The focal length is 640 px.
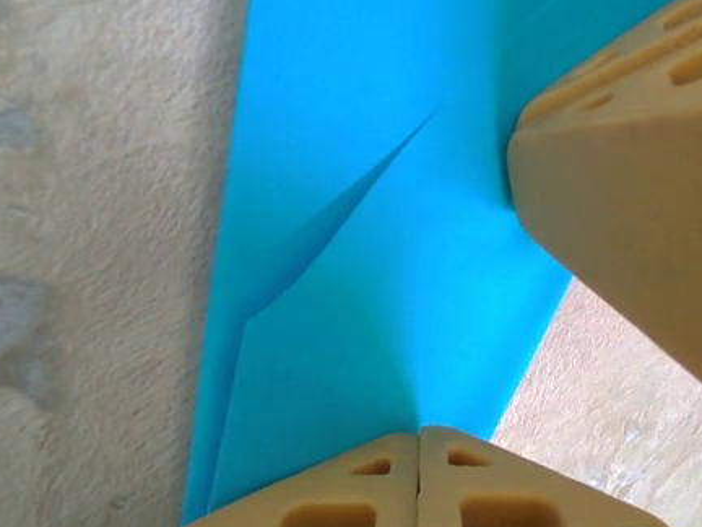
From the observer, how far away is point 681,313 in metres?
0.064

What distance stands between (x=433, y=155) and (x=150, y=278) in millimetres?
36

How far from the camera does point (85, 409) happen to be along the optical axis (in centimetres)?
7.1

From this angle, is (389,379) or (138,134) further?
(389,379)

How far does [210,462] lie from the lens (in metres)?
0.079

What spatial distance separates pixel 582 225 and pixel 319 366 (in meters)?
0.037

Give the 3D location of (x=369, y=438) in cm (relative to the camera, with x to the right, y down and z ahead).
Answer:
(0.3, 2.4, 8.8)

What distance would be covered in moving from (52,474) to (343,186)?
4.4 cm

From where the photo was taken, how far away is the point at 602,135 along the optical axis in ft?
0.211

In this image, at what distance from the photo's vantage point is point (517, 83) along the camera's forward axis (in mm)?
81

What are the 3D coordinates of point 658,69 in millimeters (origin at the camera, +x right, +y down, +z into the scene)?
(35, -22, 69)

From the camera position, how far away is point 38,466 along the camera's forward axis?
7.0 centimetres

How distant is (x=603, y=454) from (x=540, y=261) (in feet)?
0.168

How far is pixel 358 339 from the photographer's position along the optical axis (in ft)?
0.268

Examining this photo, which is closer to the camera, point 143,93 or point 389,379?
point 143,93

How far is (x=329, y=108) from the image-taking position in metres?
0.070
